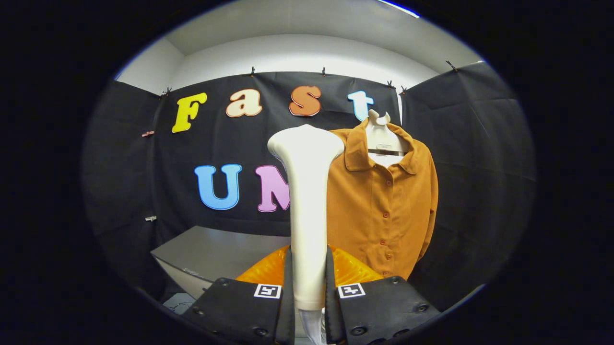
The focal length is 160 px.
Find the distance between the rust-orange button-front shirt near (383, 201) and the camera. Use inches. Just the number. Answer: 14.9
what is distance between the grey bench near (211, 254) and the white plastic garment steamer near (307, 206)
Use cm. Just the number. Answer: 50.5
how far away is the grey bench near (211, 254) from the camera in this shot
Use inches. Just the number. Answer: 15.6
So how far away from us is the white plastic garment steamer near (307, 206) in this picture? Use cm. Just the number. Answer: 12.7
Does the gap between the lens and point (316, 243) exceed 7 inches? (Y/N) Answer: N.
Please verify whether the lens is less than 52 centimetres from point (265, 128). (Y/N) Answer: N.
